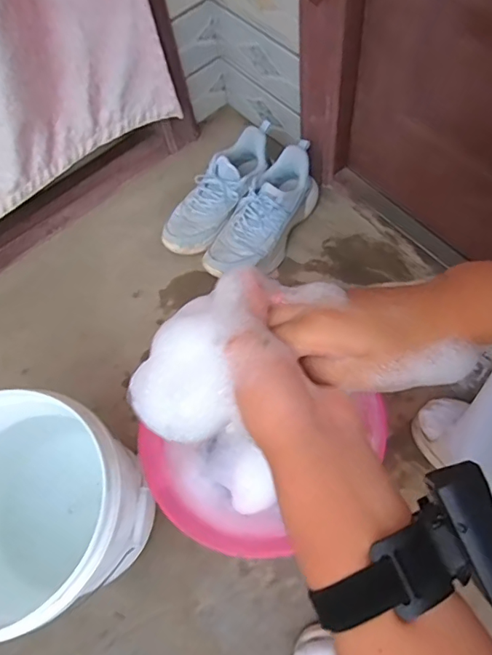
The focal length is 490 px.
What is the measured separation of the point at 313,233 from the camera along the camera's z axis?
3.154 feet

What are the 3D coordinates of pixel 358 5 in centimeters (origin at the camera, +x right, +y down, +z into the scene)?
(14.9, -42.6, 63.6)

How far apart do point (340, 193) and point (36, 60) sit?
0.55m

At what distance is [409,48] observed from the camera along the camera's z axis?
0.66 meters

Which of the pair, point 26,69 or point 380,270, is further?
point 380,270

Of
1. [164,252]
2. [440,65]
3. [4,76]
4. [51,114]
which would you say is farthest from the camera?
[164,252]

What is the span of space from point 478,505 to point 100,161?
962 mm

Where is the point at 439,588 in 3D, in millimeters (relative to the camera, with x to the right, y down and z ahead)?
(95, 128, 237)

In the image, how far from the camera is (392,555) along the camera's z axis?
0.770ft

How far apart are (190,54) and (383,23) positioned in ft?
1.43

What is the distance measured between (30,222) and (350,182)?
618 mm

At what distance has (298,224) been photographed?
967mm

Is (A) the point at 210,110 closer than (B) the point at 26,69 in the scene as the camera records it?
No

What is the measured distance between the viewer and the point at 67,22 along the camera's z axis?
29.42 inches

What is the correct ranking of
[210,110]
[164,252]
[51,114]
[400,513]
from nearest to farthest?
[400,513] < [51,114] < [164,252] < [210,110]

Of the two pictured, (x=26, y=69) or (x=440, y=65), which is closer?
(x=440, y=65)

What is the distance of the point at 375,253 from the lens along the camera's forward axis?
91.3 centimetres

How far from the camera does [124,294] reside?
36.51 inches

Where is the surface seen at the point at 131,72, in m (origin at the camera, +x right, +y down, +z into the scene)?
(-0.191, -0.429, 0.837)

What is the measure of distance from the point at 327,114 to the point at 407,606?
2.515 feet

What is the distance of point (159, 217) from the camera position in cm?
99.2

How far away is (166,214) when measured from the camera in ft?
3.26

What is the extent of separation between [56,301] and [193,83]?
20.37 inches
